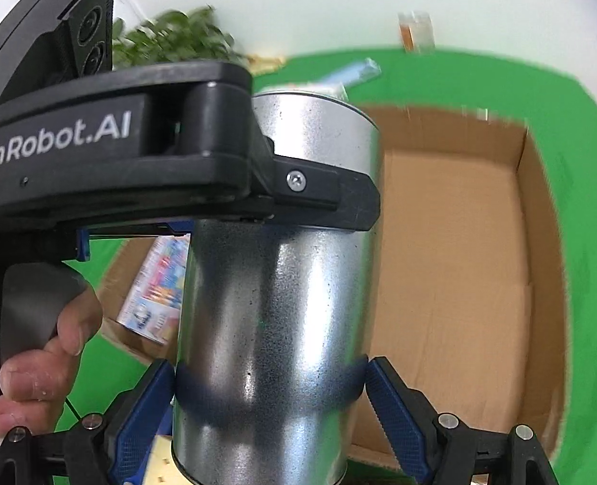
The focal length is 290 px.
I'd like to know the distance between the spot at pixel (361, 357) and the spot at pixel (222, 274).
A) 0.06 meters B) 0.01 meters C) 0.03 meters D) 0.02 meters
A) 0.06 meters

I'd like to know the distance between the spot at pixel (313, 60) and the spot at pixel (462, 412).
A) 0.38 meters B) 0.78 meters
B) 0.78 meters

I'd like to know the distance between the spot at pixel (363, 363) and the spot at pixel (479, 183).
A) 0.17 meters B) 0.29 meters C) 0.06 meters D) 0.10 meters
B) 0.29 meters

